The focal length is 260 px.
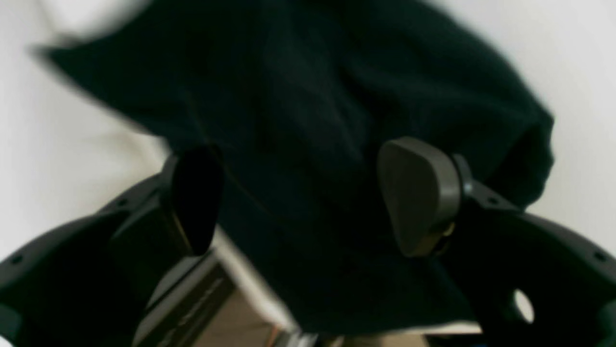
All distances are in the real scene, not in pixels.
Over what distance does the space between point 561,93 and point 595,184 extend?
0.168ft

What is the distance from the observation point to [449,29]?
0.373ft

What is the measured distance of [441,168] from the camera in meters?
0.070

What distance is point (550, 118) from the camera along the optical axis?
12.3cm

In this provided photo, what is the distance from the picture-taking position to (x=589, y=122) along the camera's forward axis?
0.120m

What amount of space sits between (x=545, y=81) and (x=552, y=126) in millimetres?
22

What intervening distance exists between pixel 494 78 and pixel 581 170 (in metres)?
0.072

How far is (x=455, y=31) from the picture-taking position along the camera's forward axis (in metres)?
0.114

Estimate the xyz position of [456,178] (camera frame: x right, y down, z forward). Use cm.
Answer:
(3.8, 0.0, 7.0)

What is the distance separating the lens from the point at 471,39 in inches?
4.54

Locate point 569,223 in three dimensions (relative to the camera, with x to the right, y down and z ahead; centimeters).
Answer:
(13.9, 2.6, 14.0)

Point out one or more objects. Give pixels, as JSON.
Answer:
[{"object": "t-shirt", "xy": [308, 96]}]

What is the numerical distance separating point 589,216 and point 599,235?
0.040ft

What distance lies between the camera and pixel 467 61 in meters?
0.111

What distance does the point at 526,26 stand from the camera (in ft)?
0.377
